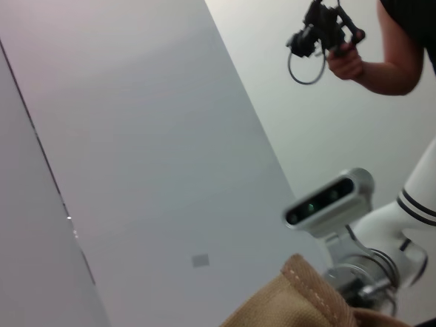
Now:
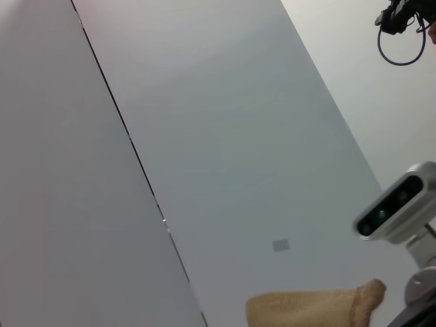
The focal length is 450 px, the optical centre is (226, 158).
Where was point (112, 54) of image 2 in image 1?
[22, 47]
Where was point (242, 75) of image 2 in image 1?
[168, 83]
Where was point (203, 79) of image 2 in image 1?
[125, 84]
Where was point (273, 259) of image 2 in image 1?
[191, 275]
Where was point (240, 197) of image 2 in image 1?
[160, 210]
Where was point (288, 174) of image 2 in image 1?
[210, 189]
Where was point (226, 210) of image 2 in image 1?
[144, 224]
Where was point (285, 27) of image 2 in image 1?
[214, 38]
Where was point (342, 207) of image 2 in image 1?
[262, 223]
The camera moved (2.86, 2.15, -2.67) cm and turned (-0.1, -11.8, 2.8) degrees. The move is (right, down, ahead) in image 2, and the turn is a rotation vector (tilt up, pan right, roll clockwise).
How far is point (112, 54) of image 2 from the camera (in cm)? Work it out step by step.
In image 1: (22, 47)
Lens distortion: small
With the camera's turn undone = (22, 47) rotated by (0.1, 11.8, -2.8) degrees = (121, 61)
Parallax in x = 121 - 112 = 9 px, too small to triangulate
Depth ≈ 96.1 cm
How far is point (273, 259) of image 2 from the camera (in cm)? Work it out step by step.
In image 1: (191, 275)
Lens distortion: small
With the camera's turn undone = (191, 275) rotated by (0.1, 11.8, -2.8) degrees = (290, 274)
Parallax in x = 290 - 273 = 17 px
Pixels from centre = 290 - 226 = 64 px
Depth = (focal length * move right - pixels from centre * move ahead) / parallax = (450 * 2.86 - 64 * (-2.67)) / 17 = (1287 - (-170.88)) / 17 = 1457.88 / 17 = 85.8 cm
